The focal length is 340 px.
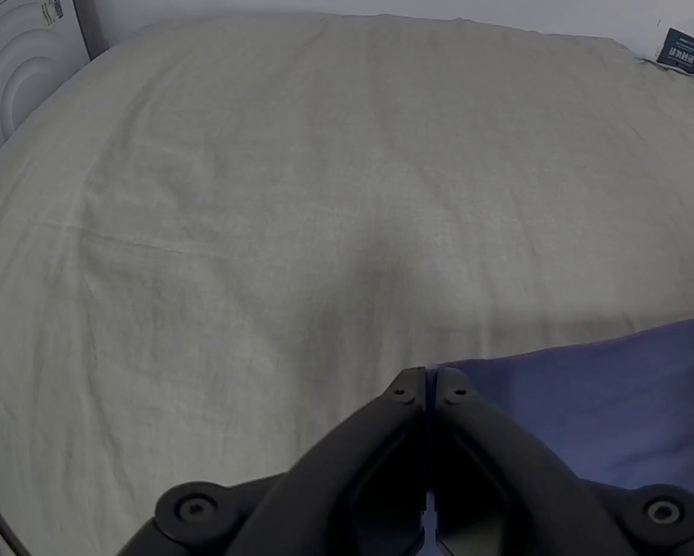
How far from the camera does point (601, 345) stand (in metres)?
0.163

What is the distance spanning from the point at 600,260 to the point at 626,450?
0.538ft

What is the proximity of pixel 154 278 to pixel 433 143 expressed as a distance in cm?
29.5

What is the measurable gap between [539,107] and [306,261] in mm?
369

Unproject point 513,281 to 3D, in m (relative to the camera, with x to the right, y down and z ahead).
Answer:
(0.124, 0.005, 0.233)

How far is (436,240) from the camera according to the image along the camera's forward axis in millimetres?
259

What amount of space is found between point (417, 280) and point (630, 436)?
0.183 meters

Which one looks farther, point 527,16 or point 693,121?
point 527,16

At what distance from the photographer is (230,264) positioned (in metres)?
0.265

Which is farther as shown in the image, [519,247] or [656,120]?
[656,120]

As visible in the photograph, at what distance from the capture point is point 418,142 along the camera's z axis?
32.5 centimetres

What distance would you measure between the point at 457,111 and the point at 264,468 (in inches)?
15.80

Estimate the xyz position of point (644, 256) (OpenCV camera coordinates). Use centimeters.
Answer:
(27.1, -1.0, 22.7)

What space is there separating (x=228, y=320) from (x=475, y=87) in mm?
416

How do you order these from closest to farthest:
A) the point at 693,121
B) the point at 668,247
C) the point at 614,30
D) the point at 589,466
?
the point at 589,466, the point at 668,247, the point at 693,121, the point at 614,30

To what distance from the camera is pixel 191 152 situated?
1.132ft

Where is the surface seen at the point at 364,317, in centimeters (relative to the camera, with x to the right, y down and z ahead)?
(1.1, 2.7, 23.3)

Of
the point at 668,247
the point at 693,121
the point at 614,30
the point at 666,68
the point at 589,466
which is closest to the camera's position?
the point at 589,466

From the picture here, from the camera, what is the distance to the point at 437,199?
280 millimetres

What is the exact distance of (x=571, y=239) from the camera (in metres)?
0.246

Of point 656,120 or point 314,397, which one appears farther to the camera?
point 656,120

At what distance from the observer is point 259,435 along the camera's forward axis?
201mm

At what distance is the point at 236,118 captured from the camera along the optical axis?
0.375 m
